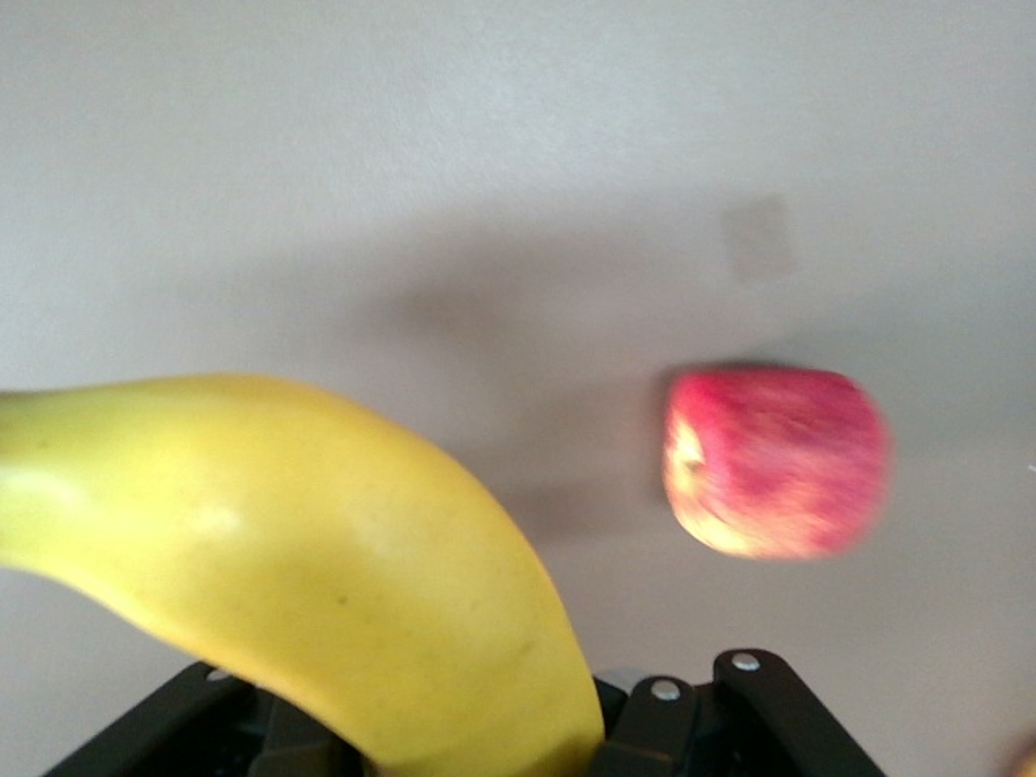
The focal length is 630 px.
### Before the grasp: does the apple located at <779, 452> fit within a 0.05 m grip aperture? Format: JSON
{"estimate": false}

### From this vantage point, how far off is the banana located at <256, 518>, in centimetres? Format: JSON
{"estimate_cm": 7.4}

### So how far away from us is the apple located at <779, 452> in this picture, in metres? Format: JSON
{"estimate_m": 0.189}

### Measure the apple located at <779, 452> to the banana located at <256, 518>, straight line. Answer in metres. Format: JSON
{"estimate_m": 0.159}

